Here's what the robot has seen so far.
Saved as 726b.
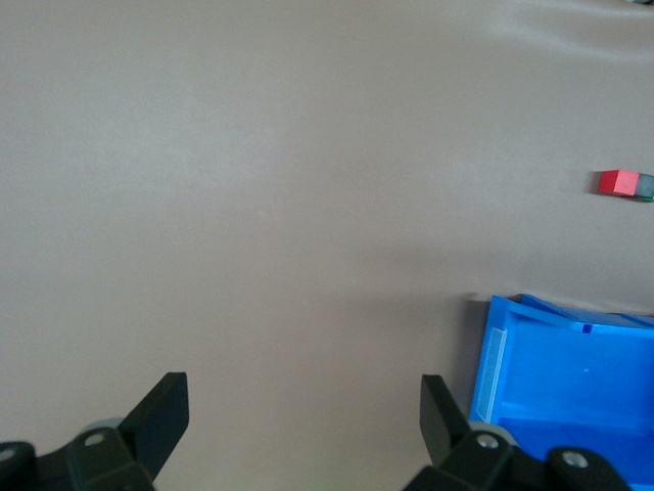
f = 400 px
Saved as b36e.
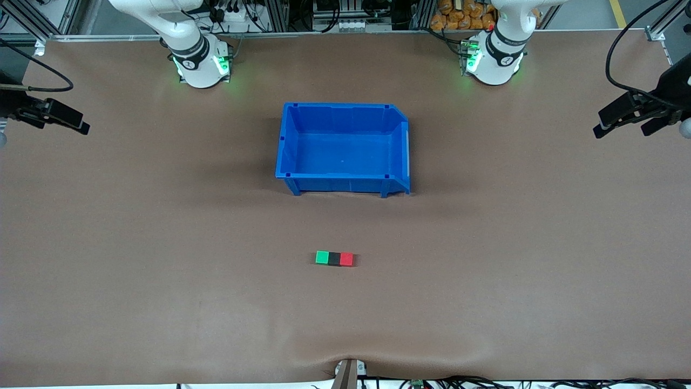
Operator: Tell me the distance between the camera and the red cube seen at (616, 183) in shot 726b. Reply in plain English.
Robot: Roughly 60.8 centimeters.
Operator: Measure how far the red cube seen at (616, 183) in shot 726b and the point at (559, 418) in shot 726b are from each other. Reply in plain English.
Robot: I get 40.7 centimeters.
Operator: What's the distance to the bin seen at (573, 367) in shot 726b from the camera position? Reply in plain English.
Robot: Roughly 67.5 centimeters.
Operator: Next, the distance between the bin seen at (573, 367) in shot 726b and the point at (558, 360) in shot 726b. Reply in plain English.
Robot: They're about 3.1 centimeters apart.
